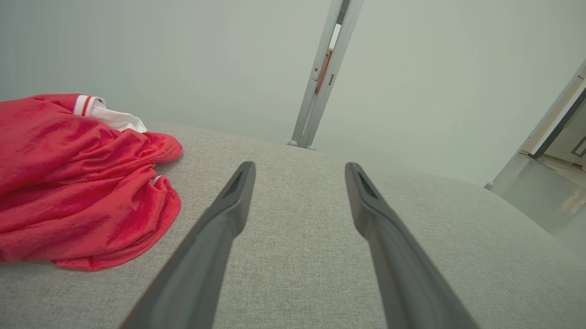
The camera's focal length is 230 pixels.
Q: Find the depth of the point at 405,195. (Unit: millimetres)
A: 423
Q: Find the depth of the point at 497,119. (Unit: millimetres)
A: 883
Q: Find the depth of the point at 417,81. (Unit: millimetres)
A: 759
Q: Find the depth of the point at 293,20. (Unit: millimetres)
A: 633
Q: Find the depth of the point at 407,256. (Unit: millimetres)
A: 63
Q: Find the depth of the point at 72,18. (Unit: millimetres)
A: 557
